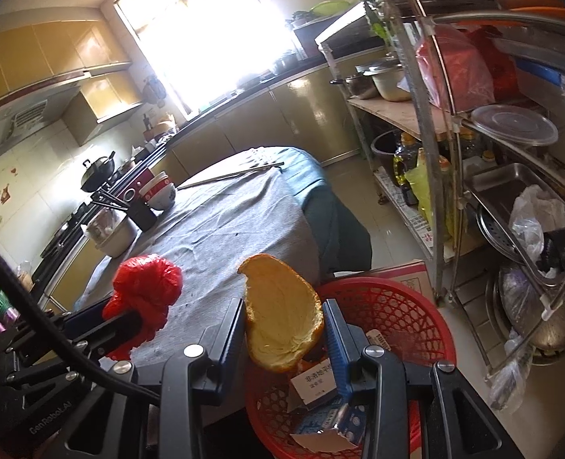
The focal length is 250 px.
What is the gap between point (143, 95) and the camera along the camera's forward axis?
183.3cm

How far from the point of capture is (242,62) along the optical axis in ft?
5.93

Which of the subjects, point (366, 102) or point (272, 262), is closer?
point (272, 262)

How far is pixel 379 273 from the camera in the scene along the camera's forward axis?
1.470ft

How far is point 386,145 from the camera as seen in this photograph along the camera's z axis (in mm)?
967

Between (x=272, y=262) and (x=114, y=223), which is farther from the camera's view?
(x=114, y=223)

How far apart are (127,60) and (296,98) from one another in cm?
170.8

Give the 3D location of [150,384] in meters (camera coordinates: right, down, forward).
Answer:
(-0.044, 0.051, 0.061)

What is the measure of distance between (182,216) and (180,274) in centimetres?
50.4

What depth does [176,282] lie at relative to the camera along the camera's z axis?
165 mm

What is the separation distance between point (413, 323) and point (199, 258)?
0.36 metres

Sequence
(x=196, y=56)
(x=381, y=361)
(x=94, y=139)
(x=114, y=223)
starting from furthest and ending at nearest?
(x=196, y=56), (x=94, y=139), (x=114, y=223), (x=381, y=361)

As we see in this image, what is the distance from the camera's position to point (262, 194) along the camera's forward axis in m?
0.49

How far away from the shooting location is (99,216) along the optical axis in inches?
25.67

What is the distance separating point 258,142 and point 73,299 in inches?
57.51

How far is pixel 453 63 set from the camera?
0.31 metres

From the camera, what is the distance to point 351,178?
152.1 cm

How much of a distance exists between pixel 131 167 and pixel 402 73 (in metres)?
1.85

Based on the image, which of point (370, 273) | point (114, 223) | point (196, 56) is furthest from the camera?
point (196, 56)

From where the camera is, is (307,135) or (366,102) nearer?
(366,102)

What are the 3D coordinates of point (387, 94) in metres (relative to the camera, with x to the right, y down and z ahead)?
(0.330, -0.429, 0.642)

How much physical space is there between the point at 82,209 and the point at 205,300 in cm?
125.3

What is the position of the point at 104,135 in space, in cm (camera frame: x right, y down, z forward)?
(-158.9, -86.6, 166.1)
